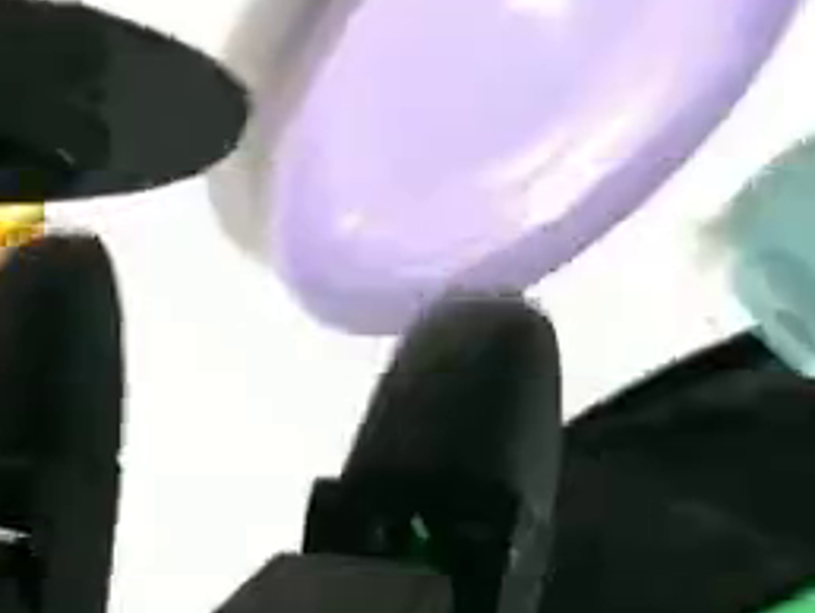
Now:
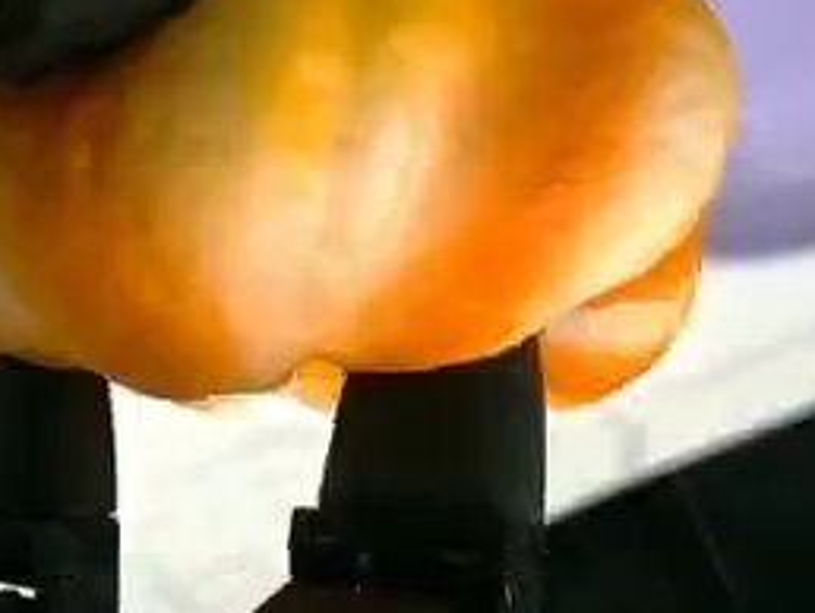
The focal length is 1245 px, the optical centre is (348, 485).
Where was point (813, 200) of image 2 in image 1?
[450, 286]
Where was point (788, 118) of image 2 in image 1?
[419, 233]
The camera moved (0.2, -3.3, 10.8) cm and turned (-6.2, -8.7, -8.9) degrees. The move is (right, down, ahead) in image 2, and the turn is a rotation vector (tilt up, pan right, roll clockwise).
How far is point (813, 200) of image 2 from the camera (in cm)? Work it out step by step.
Match in image 1: (450, 286)
Lens distortion: small
With the camera's turn undone = (450, 286) rotated by (6.2, 8.7, 8.9) degrees = (691, 172)
Parallax in x = 691 - 813 = -122 px
Pixels from centre = 691 - 348 = 343 px
Depth = (focal length * move right - pixels from centre * move ahead) / parallax = (1245 * 0.2 - 343 * 10.8) / (-122) = (249 - 3704.4) / (-122) = -3455.4 / (-122) = 28.3 cm
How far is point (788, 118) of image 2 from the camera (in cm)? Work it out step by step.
Match in image 1: (419, 233)
Lens distortion: small
With the camera's turn undone = (419, 233) rotated by (6.2, 8.7, 8.9) degrees = (667, 112)
Parallax in x = 667 - 788 = -121 px
Pixels from centre = 667 - 348 = 319 px
Depth = (focal length * move right - pixels from centre * move ahead) / parallax = (1245 * 0.2 - 319 * 10.8) / (-121) = (249 - 3445.2) / (-121) = -3196.2 / (-121) = 26.4 cm
